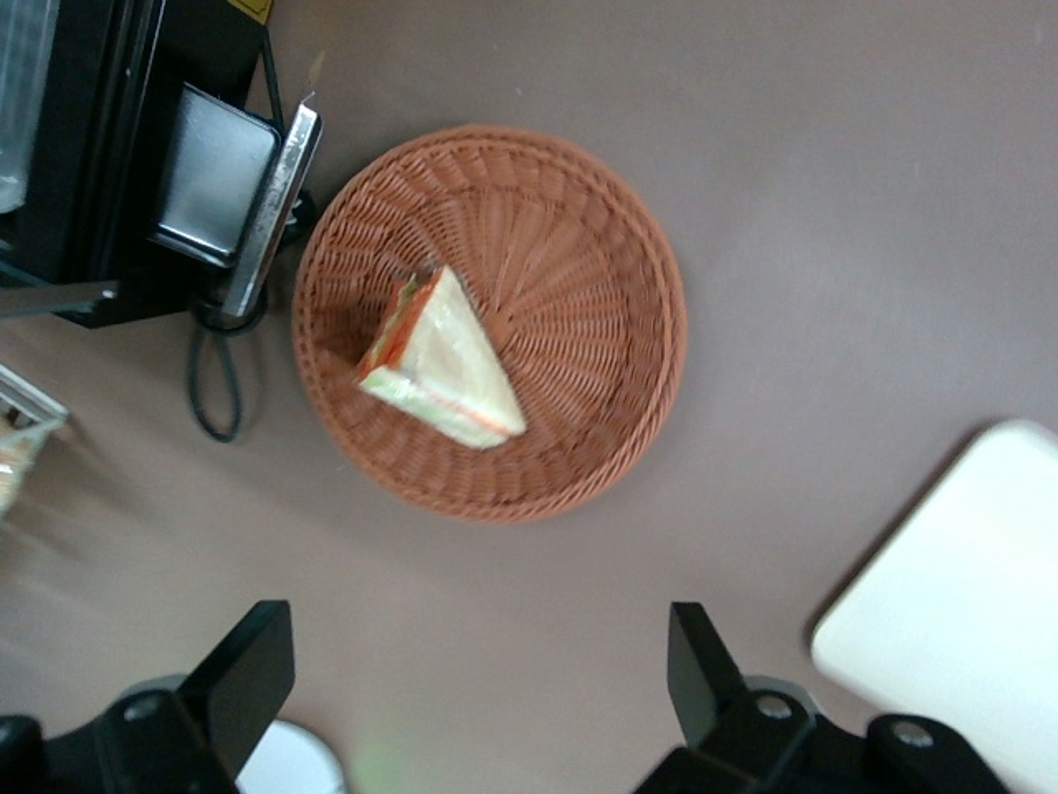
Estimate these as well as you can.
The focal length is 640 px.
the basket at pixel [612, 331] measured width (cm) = 29
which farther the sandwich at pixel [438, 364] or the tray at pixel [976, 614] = tray
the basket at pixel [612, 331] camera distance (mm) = 503
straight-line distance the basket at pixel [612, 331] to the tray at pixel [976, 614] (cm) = 40
